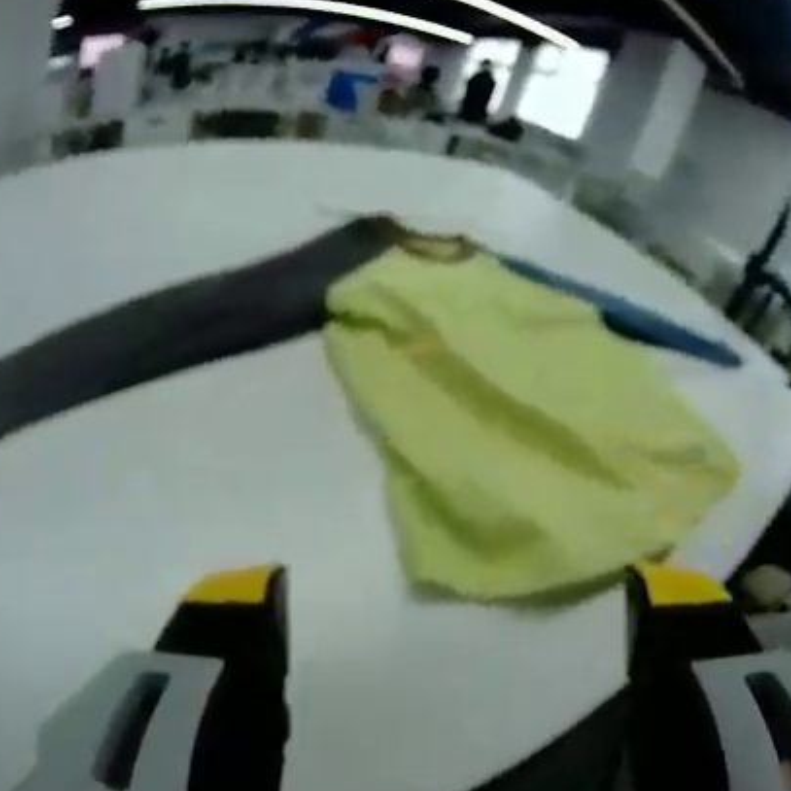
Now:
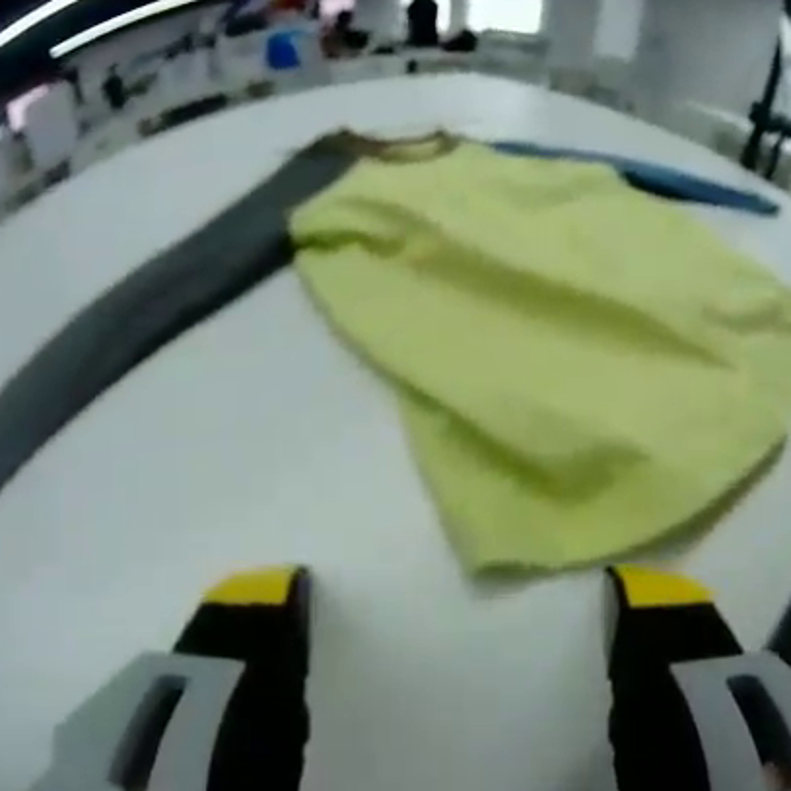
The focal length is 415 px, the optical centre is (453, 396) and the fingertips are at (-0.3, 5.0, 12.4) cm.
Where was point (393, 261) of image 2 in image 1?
[401, 351]
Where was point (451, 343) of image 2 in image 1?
[430, 428]
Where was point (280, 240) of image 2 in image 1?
[316, 307]
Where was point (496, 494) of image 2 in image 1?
[439, 537]
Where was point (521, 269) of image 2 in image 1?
[496, 383]
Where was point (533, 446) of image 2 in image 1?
[471, 512]
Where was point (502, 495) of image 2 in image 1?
[443, 539]
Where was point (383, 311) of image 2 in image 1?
[386, 392]
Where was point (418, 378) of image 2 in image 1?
[401, 448]
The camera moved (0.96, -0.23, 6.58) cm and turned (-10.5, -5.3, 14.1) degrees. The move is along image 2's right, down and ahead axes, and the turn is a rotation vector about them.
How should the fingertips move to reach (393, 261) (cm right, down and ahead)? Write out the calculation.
Match in image 1: (401, 351)
Lens distortion: too large to triangulate
Depth ~ 21.9 cm
Right of the camera ~ -3.3 cm
Down from the camera ~ -7.4 cm
From the fingertips = (right, down, depth) - fingertips = (-3.3, -7.4, 21.9) - (-0.3, 5.0, 12.4) = (-3.0, -12.4, 9.5) cm
Would the fingertips close on that exact spot? no
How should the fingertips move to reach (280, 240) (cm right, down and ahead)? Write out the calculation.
Match in image 1: (316, 307)
Lens distortion: too large to triangulate
Depth ~ 23.2 cm
Right of the camera ~ -10.9 cm
Down from the camera ~ -9.9 cm
From the fingertips = (right, down, depth) - fingertips = (-10.9, -9.9, 23.2) - (-0.3, 5.0, 12.4) = (-10.6, -14.9, 10.8) cm
Would the fingertips close on that exact spot? no
